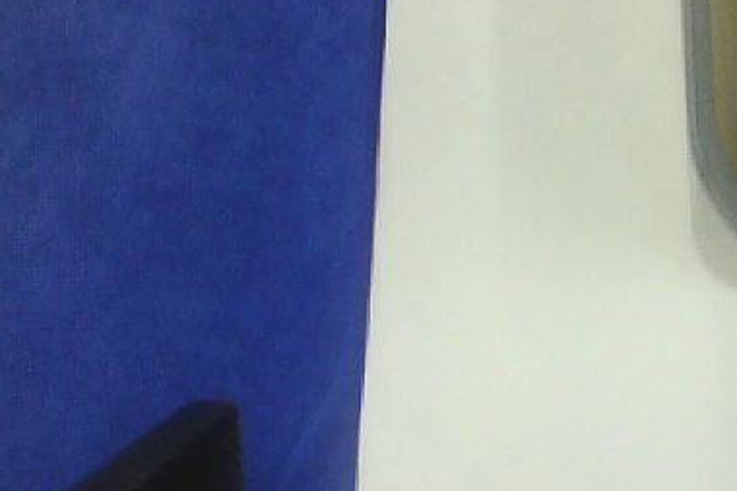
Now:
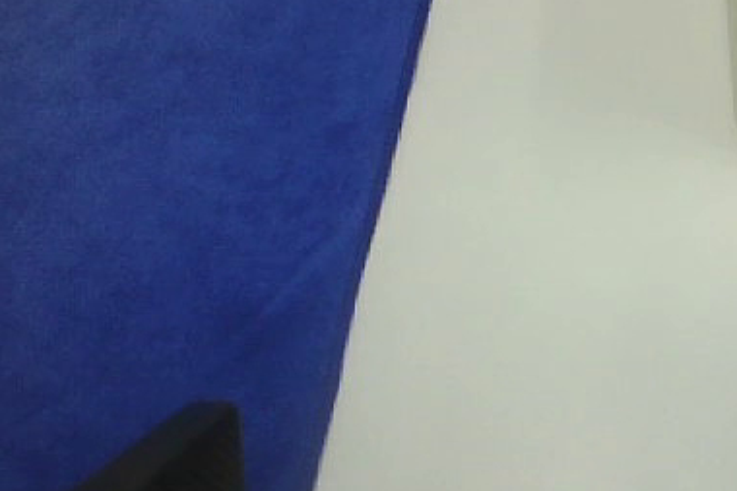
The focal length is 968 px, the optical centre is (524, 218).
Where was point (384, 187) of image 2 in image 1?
[365, 326]
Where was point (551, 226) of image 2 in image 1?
[520, 364]
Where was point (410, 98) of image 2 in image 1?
[375, 224]
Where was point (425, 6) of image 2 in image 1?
[375, 102]
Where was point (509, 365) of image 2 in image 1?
out of view
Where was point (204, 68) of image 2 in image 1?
[172, 208]
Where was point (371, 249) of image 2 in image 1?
[362, 403]
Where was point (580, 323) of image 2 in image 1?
[551, 463]
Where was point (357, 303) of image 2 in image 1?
[359, 459]
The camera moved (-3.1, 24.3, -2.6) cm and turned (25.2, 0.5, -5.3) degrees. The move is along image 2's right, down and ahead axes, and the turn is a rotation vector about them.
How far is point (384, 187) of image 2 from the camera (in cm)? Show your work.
Match in image 1: (365, 326)
Lens distortion: small
With the camera's turn undone = (365, 326) rotated by (-25.2, -0.5, 5.3) degrees = (297, 793)
Disparity in y = 793 - 187 = 606 px
Pixels from centre = 793 - 218 = 575 px
Depth = (focal length * move down - pixels from centre * move ahead) / disparity = (968 * 24.3 - 575 * (-2.6)) / 606 = (23522.4 - (-1495)) / 606 = 25017.4 / 606 = 41.3 cm
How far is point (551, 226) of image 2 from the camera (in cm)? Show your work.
Match in image 1: (520, 364)
Lens distortion: small
With the camera's turn undone = (520, 364) rotated by (-25.2, -0.5, 5.3) degrees = (471, 863)
Disparity in y = 863 - 226 = 637 px
Pixels from centre = 863 - 218 = 645 px
Depth = (focal length * move down - pixels from centre * move ahead) / disparity = (968 * 24.3 - 645 * (-2.6)) / 637 = (23522.4 - (-1677)) / 637 = 25199.4 / 637 = 39.6 cm
